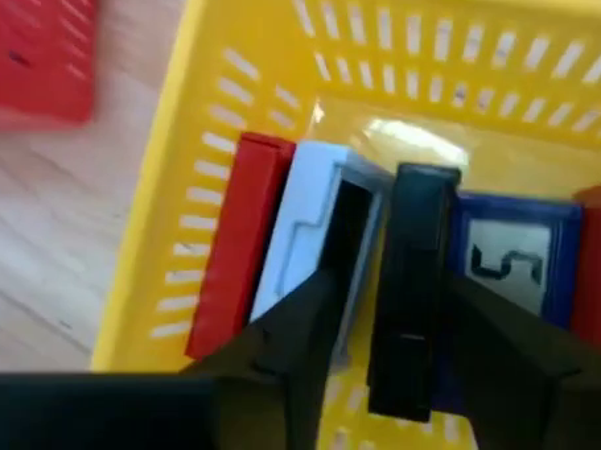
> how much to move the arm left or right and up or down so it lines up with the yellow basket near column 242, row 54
Go 38 mm left and 56 mm up.
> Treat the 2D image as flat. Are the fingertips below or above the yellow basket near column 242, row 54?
In the 2D image, the fingertips are below the yellow basket near column 242, row 54.
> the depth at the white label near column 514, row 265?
101 mm.
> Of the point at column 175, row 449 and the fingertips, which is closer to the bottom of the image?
The point at column 175, row 449 is closer to the bottom edge than the fingertips.
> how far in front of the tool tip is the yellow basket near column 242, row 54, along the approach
About 21 mm, forward only.
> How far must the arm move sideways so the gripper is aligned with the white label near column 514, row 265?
Should be 29 mm right.
